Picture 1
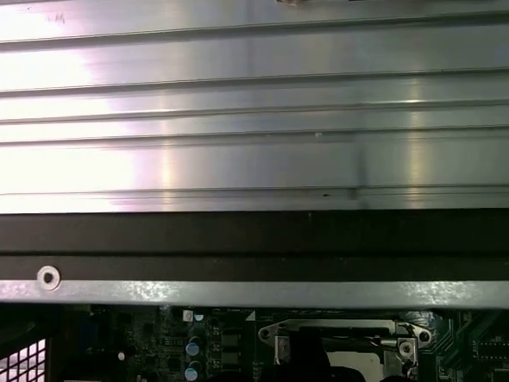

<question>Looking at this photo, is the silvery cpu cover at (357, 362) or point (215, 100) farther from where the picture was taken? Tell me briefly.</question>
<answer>Point (215, 100) is the farther one.</answer>
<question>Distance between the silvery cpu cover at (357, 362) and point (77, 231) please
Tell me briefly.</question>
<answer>That's roughly 18 cm.</answer>
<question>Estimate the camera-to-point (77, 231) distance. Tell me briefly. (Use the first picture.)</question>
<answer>The depth is 7 cm.</answer>
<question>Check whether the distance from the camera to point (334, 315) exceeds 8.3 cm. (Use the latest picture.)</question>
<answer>Yes.</answer>
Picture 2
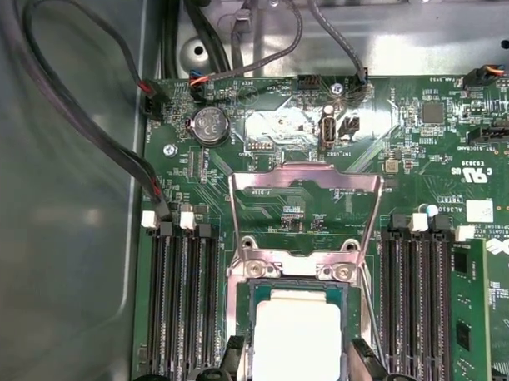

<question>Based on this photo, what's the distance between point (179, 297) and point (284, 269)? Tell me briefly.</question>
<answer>About 6 cm apart.</answer>
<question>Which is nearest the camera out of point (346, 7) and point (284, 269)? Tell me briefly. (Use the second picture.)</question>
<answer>Point (284, 269), I think.</answer>
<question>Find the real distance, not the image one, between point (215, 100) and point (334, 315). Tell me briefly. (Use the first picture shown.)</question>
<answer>Around 17 cm, point to point.</answer>
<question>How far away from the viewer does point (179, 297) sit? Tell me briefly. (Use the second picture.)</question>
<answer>Roughly 18 cm.</answer>
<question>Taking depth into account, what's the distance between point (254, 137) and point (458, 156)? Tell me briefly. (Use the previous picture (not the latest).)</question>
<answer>15 cm or so.</answer>
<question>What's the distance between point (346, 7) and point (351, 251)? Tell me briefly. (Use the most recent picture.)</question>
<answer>Around 15 cm, point to point.</answer>
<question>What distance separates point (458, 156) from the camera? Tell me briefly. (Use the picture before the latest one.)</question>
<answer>Maybe 24 cm.</answer>
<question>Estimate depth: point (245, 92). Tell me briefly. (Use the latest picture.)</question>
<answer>It's 19 cm away.</answer>
